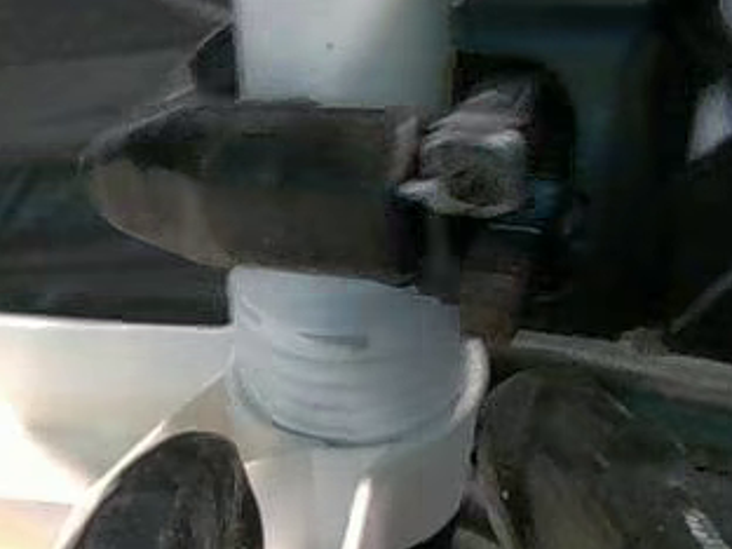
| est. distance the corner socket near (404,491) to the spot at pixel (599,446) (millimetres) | 104 |
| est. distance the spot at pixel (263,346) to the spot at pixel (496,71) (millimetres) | 67 |
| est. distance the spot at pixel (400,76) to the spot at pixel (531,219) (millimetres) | 33 |
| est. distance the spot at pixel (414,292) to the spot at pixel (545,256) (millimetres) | 33 |
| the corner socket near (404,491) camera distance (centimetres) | 18 |
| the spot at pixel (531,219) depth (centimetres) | 13 |
